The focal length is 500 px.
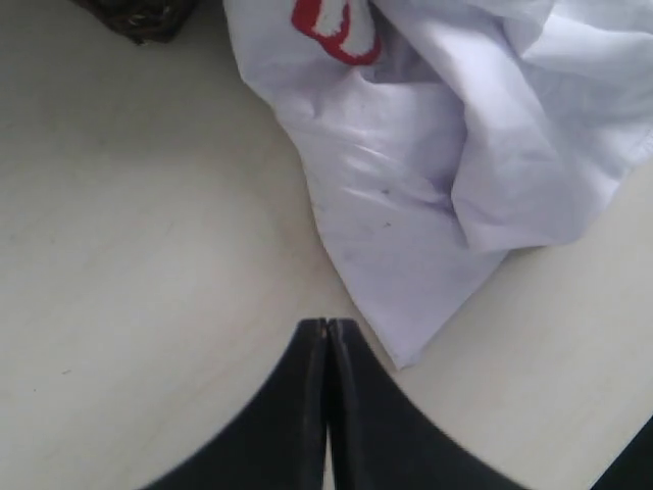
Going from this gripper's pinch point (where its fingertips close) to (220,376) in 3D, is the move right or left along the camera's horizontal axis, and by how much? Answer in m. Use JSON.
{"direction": "left", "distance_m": 0.057}

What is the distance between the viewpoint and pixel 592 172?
294 millimetres

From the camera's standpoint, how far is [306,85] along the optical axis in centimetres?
24.9

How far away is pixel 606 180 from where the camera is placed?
0.30 metres

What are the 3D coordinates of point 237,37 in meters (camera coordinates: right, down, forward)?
(-0.041, -0.087, 0.236)

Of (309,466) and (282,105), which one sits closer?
(309,466)

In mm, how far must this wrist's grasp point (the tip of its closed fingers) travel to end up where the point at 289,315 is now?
158

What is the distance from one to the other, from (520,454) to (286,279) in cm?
17.0

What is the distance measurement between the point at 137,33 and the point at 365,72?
0.380 ft

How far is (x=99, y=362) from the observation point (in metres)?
0.26

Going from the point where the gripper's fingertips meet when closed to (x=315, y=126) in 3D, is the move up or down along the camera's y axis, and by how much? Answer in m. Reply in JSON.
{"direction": "up", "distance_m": 0.079}

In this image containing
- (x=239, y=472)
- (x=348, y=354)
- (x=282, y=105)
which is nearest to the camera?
(x=239, y=472)

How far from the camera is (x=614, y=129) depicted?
30.1cm

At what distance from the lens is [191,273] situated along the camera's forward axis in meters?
0.27

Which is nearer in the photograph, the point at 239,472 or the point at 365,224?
the point at 239,472

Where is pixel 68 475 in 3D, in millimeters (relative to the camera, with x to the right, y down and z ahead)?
(-127, 125, 250)

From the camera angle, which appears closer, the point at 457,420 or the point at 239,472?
the point at 239,472

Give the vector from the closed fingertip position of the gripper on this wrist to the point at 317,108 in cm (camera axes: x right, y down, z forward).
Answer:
(-0.5, -8.8, 12.9)

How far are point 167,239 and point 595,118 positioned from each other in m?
0.25

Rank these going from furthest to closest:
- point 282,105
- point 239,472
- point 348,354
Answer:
point 282,105 → point 348,354 → point 239,472

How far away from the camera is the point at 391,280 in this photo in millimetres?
284

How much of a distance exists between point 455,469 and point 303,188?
0.23 m

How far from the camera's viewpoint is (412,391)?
0.28 metres

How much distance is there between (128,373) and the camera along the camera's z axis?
260mm

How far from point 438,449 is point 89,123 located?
256mm

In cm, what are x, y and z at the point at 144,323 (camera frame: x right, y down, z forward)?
(-9.4, 5.3, 26.3)

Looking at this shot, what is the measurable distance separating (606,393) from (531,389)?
0.05 m
